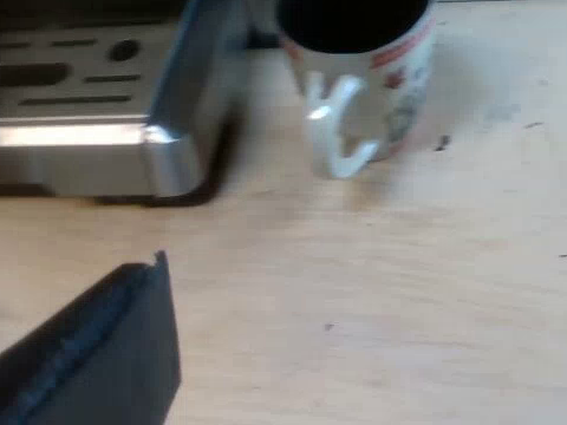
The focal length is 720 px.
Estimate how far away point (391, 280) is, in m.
0.38
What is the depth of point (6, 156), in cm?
39.7
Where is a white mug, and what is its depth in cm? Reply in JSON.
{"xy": [354, 12], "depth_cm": 41.7}
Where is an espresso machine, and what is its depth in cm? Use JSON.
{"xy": [123, 17], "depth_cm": 44.4}
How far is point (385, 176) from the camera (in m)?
0.42
